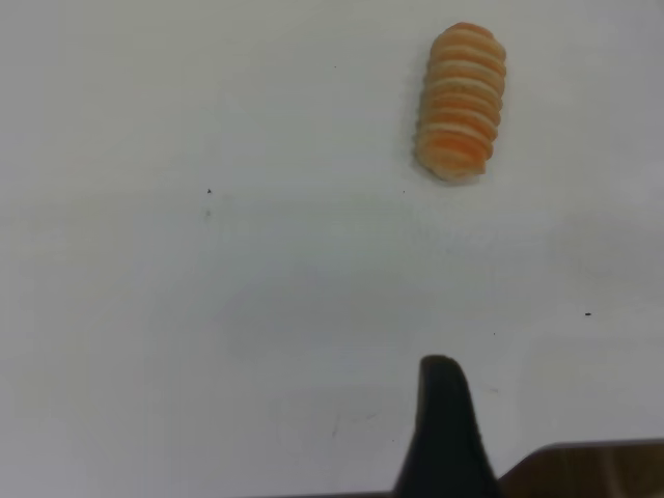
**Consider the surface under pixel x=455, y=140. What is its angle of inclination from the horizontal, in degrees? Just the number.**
14

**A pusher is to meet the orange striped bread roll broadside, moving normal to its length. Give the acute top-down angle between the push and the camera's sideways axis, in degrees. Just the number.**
14

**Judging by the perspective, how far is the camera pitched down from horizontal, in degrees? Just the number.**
63

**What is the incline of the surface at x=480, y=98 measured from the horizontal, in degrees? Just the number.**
19

